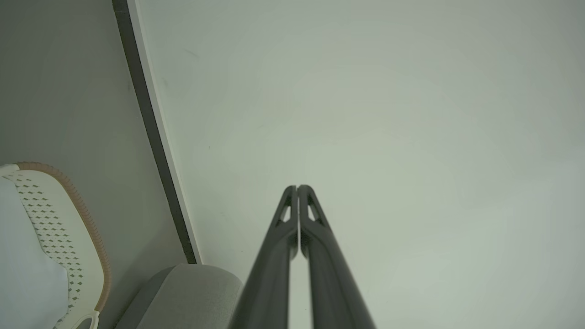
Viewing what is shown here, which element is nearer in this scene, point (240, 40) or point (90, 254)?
point (90, 254)

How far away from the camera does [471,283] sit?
3.219ft

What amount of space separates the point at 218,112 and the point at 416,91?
58.4 cm

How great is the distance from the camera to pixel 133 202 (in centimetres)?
66.0

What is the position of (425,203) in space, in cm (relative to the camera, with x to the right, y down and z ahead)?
(47.7, 10.4, 79.8)

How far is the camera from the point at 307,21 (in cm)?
56.1

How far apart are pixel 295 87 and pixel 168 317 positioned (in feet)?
2.324

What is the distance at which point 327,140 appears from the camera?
70.6 cm

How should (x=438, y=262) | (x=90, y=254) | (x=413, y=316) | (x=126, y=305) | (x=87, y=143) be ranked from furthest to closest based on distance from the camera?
(x=413, y=316) > (x=438, y=262) > (x=126, y=305) > (x=87, y=143) > (x=90, y=254)

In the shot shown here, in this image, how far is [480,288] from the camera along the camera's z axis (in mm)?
994

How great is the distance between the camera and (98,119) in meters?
0.531

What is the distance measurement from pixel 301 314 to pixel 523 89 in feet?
4.091

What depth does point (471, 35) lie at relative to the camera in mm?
553

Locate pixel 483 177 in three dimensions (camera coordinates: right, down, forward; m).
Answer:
(0.643, 0.009, 0.734)

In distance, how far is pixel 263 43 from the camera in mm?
587

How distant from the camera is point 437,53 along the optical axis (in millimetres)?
579

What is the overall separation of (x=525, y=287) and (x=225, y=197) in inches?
56.65

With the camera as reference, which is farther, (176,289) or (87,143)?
(176,289)

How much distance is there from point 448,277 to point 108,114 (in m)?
1.391

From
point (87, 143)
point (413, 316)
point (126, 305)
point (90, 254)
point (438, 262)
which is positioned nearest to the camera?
point (90, 254)

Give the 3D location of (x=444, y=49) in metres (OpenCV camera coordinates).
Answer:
(0.400, -0.333, 0.574)

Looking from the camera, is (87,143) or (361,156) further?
(361,156)

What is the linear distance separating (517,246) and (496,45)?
80.8cm
